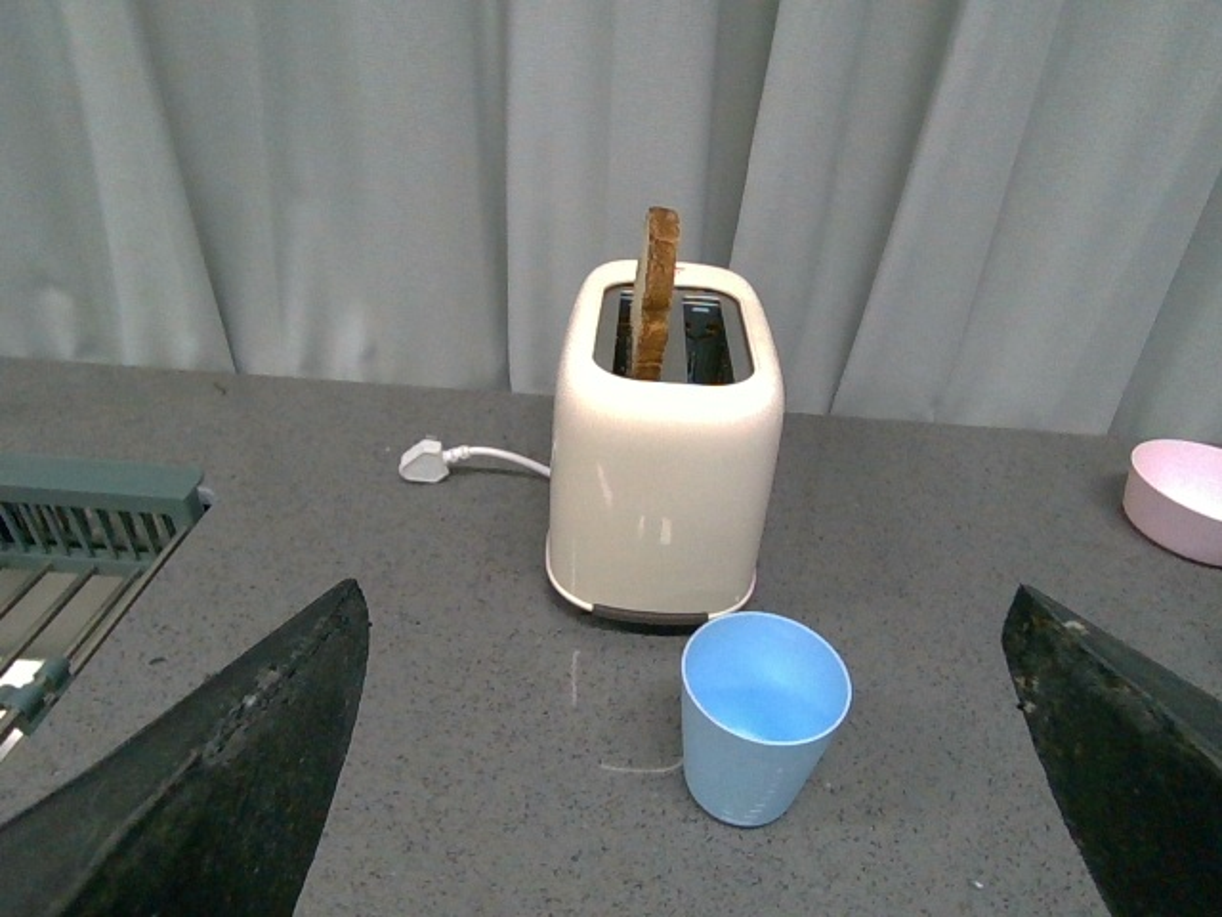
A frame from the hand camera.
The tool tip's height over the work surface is 28.6 cm.
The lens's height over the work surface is 35.8 cm.
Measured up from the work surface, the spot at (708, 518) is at 9.5 cm.
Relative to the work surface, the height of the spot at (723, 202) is 19.1 cm.
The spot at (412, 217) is 16.3 cm above the work surface.
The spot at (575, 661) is 0.0 cm above the work surface.
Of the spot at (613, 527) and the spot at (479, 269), the spot at (479, 269) is higher.
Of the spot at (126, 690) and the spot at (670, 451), the spot at (126, 690) is lower.
